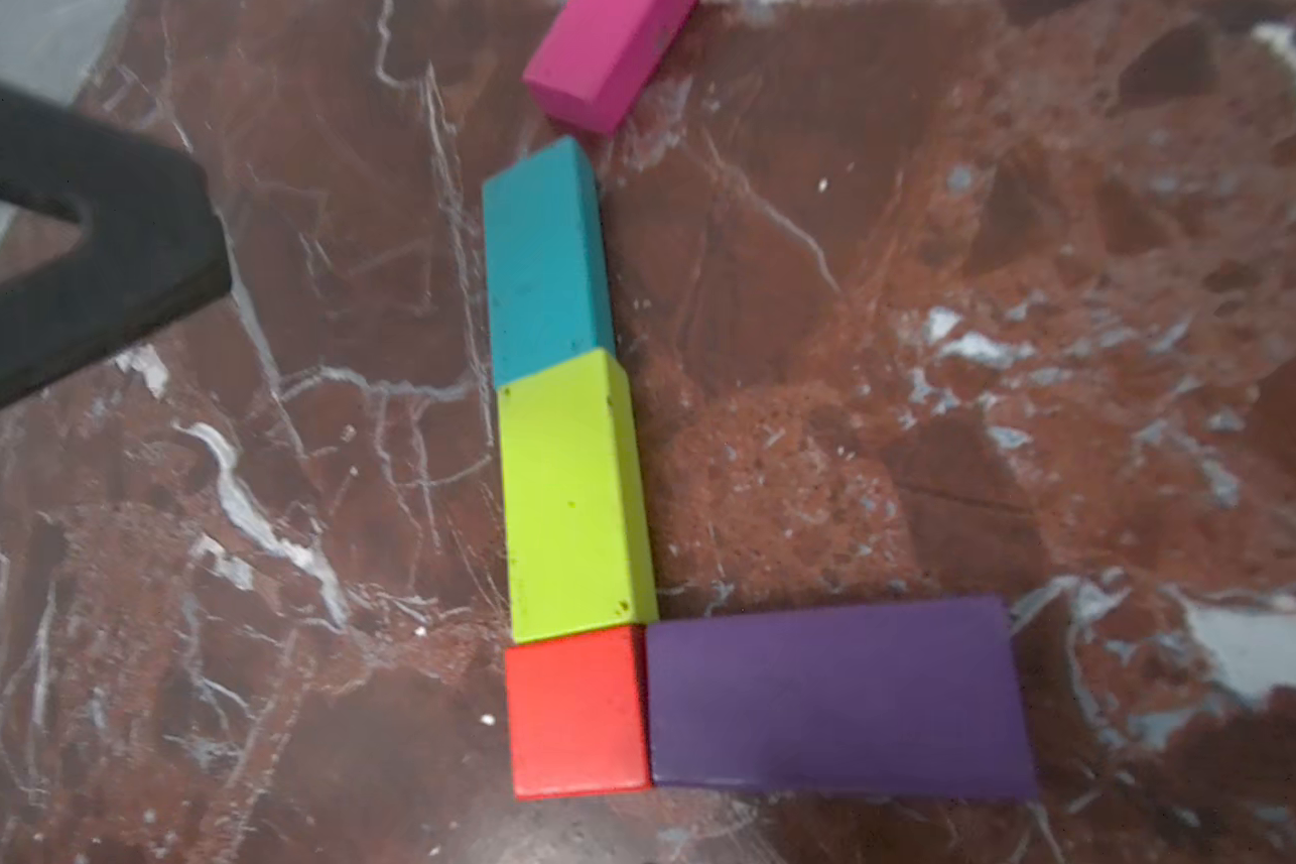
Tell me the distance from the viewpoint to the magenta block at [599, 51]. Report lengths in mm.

179 mm

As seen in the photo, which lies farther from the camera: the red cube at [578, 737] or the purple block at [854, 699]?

the red cube

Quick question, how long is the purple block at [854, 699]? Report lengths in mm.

60 mm

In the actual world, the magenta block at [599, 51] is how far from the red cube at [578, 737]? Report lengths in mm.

161 mm

